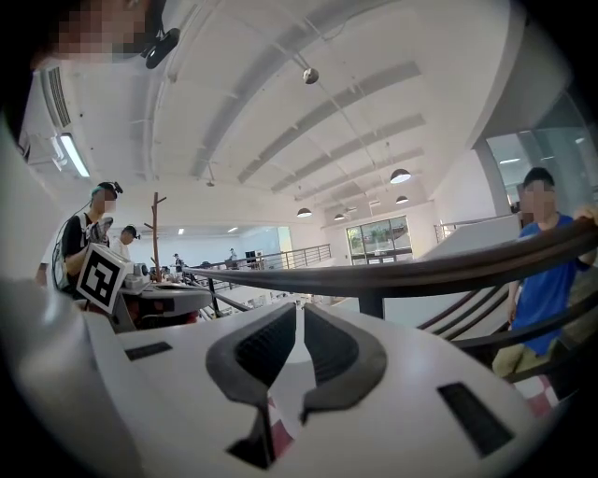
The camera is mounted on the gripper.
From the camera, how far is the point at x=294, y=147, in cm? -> About 347.7 centimeters
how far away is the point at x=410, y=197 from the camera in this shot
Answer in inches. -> About 181.4 inches
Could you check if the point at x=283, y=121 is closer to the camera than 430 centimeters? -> Yes
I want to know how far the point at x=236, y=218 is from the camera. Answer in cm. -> About 446.9 centimeters
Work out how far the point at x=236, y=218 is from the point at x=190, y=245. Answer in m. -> About 1.922 meters
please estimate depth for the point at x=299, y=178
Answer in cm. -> About 476.5 centimeters
